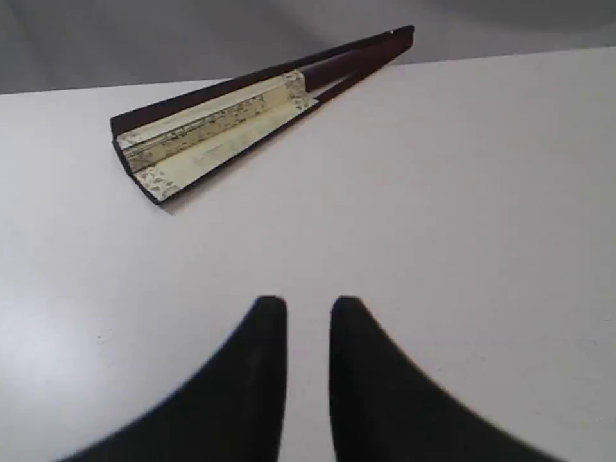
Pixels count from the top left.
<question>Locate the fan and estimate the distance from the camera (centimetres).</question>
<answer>[213, 128], 56.0 cm</answer>
